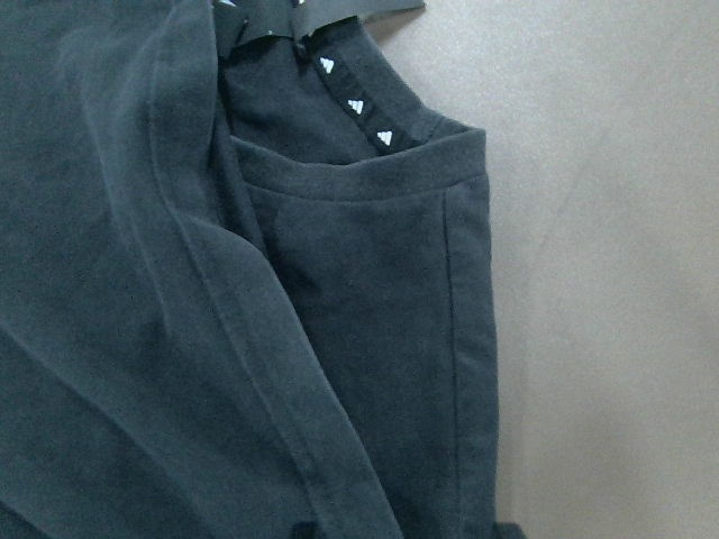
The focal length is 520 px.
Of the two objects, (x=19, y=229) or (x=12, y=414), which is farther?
(x=19, y=229)

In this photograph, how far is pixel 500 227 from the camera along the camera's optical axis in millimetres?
181

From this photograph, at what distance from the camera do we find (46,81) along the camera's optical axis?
8.76 inches

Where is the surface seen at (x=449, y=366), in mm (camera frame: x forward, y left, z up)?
(166, -28, -32)

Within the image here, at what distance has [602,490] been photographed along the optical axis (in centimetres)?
15.7

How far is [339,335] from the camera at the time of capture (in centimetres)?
17.6

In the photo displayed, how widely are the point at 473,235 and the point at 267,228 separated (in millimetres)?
73

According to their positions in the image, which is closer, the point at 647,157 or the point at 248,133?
the point at 647,157

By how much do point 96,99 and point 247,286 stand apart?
4.15 inches

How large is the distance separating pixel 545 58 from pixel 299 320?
0.433 ft

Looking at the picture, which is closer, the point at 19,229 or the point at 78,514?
the point at 78,514

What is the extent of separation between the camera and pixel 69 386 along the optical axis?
0.18 metres

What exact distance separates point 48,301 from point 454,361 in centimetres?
14.9

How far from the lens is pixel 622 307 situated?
0.17m

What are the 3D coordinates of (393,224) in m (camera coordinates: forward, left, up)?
(0.178, -0.011, 0.015)

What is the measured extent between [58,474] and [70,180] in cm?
11.1

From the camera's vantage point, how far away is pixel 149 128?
0.18 meters

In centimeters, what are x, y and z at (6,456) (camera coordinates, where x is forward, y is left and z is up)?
(17.4, 11.9, -6.4)

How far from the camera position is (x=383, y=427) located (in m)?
0.17

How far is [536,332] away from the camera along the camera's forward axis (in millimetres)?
171

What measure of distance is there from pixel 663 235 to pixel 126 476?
0.633ft
